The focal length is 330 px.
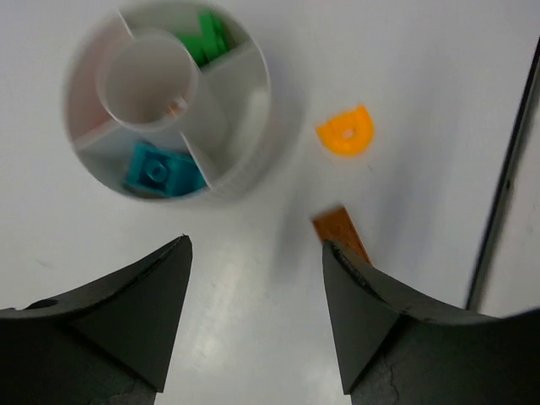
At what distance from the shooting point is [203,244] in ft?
1.016

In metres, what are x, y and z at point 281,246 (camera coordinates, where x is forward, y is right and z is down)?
(0.303, 0.012, 0.039)

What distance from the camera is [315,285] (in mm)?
297

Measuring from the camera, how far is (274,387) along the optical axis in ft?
0.960

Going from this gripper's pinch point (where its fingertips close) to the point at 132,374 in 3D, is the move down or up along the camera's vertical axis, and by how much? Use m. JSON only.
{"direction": "down", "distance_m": 0.028}

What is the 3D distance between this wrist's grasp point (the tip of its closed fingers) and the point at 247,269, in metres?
0.161

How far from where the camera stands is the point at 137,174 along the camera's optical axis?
0.247 m

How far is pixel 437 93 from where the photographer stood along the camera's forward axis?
0.301 m

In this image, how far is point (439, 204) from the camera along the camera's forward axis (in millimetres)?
292

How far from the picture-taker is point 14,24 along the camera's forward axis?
0.350 meters

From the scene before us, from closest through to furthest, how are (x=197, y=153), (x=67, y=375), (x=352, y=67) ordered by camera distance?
(x=67, y=375), (x=197, y=153), (x=352, y=67)

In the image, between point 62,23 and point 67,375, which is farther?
point 62,23

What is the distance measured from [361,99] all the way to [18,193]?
1.158 feet

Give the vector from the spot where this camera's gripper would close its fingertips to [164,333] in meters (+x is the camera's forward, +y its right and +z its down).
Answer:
(-0.034, -0.031, 0.028)

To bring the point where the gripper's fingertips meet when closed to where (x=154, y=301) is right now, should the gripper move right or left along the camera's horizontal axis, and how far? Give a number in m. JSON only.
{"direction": "left", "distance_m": 0.030}

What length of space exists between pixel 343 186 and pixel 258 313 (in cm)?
13.9

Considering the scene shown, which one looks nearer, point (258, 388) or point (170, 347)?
point (170, 347)

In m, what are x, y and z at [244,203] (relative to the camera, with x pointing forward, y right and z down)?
(0.309, -0.023, -0.001)

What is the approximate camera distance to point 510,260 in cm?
27.8

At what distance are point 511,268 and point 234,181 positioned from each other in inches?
9.65

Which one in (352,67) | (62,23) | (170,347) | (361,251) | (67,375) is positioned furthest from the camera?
(62,23)

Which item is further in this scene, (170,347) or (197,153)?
(197,153)

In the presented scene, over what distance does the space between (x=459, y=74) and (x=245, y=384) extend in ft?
1.125

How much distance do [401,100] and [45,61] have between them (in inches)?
14.30

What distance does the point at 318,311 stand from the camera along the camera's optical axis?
295 mm

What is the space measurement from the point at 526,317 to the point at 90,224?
0.351 meters

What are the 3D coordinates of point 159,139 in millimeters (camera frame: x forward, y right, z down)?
(220, -73, -43)
